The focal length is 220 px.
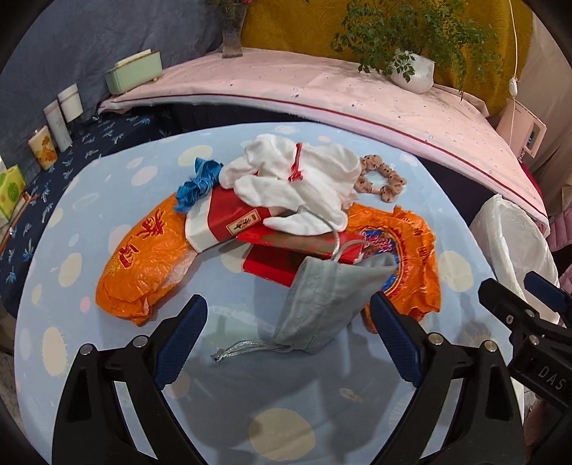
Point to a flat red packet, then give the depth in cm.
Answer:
(279,265), 18.6 cm

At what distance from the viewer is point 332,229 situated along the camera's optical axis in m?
0.18

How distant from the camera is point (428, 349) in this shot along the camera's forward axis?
6.1cm

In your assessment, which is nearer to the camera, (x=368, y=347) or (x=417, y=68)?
(x=368, y=347)

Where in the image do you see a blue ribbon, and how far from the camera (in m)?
[200,182], 0.181 m

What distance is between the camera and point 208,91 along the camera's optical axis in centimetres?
37.7

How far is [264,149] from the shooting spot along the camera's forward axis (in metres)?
0.16

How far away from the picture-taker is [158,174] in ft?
0.85

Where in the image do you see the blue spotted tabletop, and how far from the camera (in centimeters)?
[250,411], 11.4 centimeters

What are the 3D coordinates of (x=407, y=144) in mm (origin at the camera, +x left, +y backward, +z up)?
(-204, -310, 148)

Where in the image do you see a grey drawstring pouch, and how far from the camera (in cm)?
(322, 304), 12.8 cm

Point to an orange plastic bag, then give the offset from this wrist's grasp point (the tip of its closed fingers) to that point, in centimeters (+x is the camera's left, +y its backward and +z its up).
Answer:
(143, 261), offset (11.4, -1.7, 1.1)

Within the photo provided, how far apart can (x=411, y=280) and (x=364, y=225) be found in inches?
2.64

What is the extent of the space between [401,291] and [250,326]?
12.6 cm

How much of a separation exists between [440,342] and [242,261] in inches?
6.34

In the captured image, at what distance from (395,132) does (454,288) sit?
0.865 ft

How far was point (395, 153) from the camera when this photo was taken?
0.31 meters

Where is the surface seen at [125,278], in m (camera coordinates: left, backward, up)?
(0.128, -0.138, -0.037)

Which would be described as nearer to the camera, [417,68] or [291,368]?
[291,368]

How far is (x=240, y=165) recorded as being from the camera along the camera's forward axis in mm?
182

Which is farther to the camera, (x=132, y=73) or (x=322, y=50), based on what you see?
(x=322, y=50)

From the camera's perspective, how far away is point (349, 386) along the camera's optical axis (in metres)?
0.13
